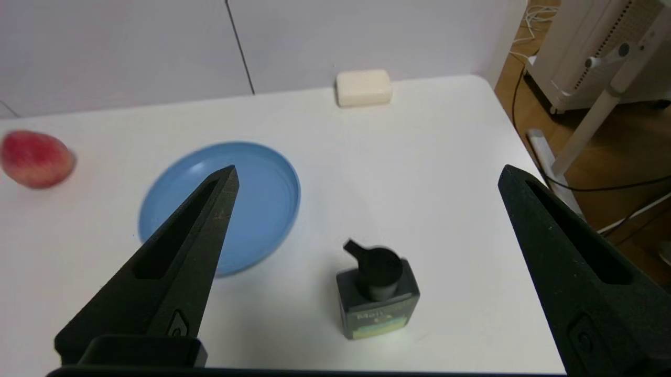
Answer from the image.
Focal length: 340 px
(1) How far does the camera sit from the point at <246, 327>? (in centimeters) No need to be exact. Answer in JSON.
Solution: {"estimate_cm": 36}
(2) Give me the depth of the point at <106, 202>. (in centimeters) No need to be exact. Answer in JSON.
Solution: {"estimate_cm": 46}
(3) What depth would a depth sensor at the camera report for the point at <215, 79>? (in centimeters) No need to be exact. Answer in JSON.
Solution: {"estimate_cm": 56}
(4) how far apart the point at <246, 327> and the point at <298, 136>
(in centimeters) No need to be exact. Answer in JSON.
Solution: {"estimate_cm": 28}
(5) Which is more close to camera, the point at <298, 136> or the point at <412, 358>? Answer in JSON.
Solution: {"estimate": "point at <412, 358>"}
(6) How much distance separates the camera from the point at <532, 39>? (in centimeters) No need to be exact. Answer in JSON.
Solution: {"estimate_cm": 198}
